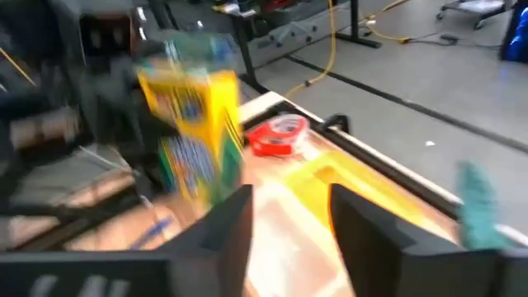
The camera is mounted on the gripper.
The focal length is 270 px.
How far past the fingertips, in the pointing direction, is the held box located at 199,133?
Answer:
4.0 inches
In order to align with the held box located at 199,133, should the arm translate left or right?
Answer:
left
